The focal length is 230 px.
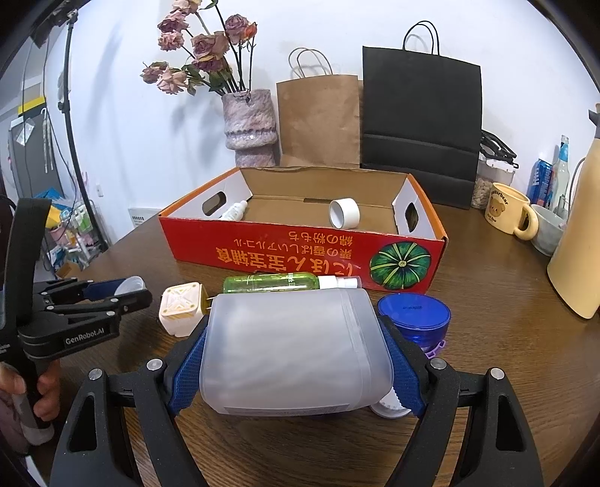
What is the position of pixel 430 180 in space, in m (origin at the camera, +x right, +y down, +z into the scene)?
(0.274, -0.151, 0.398)

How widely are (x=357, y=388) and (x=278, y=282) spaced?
0.135 metres

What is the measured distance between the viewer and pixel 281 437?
11.8 centimetres

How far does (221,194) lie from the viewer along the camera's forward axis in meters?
0.372

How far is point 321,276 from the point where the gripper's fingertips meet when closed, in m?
0.087

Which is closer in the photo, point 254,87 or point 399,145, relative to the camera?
point 399,145

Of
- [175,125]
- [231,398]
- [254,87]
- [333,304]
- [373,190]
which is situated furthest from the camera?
[175,125]

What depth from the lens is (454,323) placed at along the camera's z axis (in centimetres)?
18.0

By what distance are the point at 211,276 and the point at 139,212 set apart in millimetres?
1037

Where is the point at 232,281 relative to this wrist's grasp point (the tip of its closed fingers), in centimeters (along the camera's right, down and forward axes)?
(-6.1, -1.1, 7.8)

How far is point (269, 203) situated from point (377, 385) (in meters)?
0.389

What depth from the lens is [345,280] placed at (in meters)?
0.210

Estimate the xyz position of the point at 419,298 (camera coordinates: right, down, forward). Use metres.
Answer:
(0.110, 0.040, 0.182)

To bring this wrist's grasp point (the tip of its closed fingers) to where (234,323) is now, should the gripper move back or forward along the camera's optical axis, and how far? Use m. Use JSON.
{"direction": "back", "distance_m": 0.030}

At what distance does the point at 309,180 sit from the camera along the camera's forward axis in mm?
405

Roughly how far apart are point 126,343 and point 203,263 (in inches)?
5.60

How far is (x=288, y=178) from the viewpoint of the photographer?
41.6 centimetres

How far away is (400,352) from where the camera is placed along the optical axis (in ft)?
0.261

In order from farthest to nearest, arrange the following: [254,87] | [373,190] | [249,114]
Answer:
1. [254,87]
2. [249,114]
3. [373,190]

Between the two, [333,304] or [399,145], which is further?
[399,145]

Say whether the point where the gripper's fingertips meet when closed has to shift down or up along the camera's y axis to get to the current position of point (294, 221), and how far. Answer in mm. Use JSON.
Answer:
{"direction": "up", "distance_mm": 88}

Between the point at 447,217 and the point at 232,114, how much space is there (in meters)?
0.509

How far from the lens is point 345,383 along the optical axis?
8.1 cm

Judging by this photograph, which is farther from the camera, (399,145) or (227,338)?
(399,145)

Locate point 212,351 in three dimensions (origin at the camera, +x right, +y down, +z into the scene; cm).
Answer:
(-3.6, 4.2, 8.8)

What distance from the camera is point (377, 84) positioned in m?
0.336

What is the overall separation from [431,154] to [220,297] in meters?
0.458
